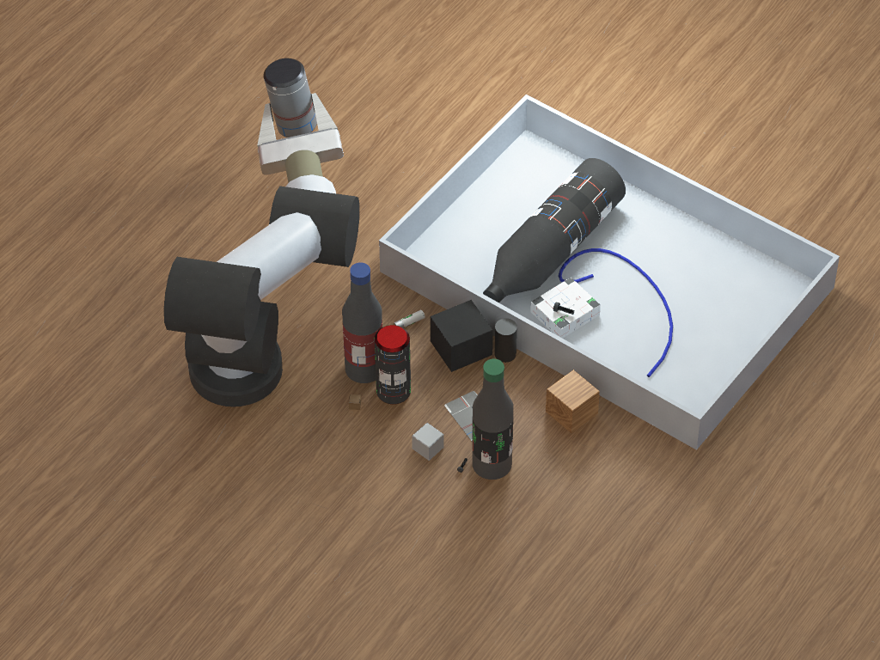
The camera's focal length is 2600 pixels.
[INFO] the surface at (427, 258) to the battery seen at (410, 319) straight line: 0.14 meters
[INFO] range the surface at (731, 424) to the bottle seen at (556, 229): 0.42 meters
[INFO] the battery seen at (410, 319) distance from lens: 4.06 meters
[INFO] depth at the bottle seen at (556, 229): 4.08 meters
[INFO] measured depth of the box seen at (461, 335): 3.98 meters
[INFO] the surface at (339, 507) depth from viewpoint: 3.85 meters
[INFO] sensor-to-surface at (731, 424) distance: 3.94 meters
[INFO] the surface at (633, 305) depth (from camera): 4.09 meters
